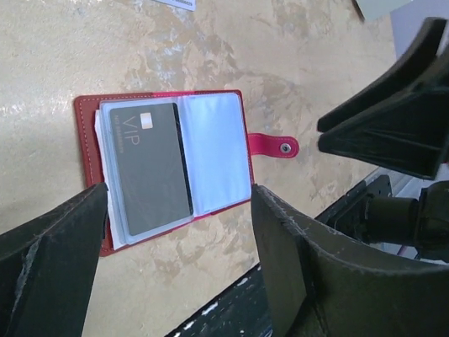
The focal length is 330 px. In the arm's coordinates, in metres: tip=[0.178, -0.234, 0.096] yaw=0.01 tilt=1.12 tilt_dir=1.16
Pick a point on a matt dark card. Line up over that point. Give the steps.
Matt dark card: at (149, 145)
Spot straight below the gripper: (97, 187)
Offset right in the image ≈ 0.032 m
Offset up in the image ≈ 0.030 m
Image right, in the arm's axes = (cos(yaw), sin(yaw)) = (cos(0.01), sin(0.01)) = (1.000, 0.010)
Image up, in the arm's axes = (-sin(yaw), cos(yaw)) = (-0.010, 1.000)
Move = offset right · image right + offset up · image up = 0.032 · (1.000, 0.010) + 0.030 · (-0.010, 1.000) = (0.032, 0.030) m
Target = tip + move = (0.178, -0.234) + (0.032, 0.030) = (0.210, -0.204) m
Length of the move = √(0.032² + 0.030²) = 0.044 m
Already lined up (within 0.02 m)? 0.044 ≥ 0.02, so no
